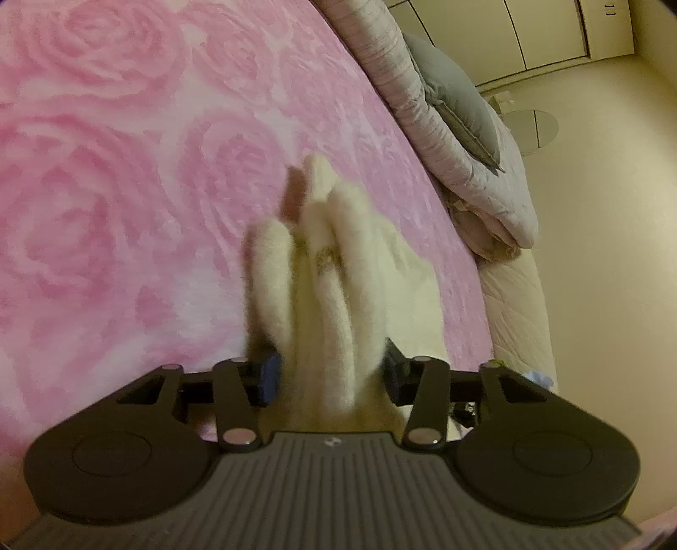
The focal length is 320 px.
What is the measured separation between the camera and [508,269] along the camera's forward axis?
1202 millimetres

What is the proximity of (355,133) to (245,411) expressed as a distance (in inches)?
15.85

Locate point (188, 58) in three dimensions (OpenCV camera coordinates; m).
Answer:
(-0.096, -0.139, 0.153)

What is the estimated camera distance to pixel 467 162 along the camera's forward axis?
2.607 ft

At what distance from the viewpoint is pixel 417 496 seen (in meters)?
0.041

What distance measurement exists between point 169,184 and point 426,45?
97.5cm

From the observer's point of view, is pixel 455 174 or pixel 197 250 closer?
pixel 197 250

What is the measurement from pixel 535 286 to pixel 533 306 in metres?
0.100

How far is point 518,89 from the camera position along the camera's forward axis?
5.710ft

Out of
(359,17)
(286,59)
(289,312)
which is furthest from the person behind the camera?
(359,17)

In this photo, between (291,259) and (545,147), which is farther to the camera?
(545,147)

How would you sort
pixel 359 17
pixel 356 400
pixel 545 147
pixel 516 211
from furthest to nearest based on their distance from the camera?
pixel 545 147 → pixel 516 211 → pixel 359 17 → pixel 356 400

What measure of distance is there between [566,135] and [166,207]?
218.4cm

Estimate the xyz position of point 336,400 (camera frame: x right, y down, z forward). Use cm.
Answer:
(0.1, 5.0, 11.2)

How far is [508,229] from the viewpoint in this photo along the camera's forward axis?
101.9 cm

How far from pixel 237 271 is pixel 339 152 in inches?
9.22

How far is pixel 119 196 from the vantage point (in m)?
0.101

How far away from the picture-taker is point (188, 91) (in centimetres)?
15.0

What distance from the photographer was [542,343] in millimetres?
1038

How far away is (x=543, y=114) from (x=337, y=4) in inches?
75.45

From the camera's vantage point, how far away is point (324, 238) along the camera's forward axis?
0.143 metres

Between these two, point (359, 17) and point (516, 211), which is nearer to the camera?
point (359, 17)

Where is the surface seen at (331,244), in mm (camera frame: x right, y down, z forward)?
(-1, -12, 141)
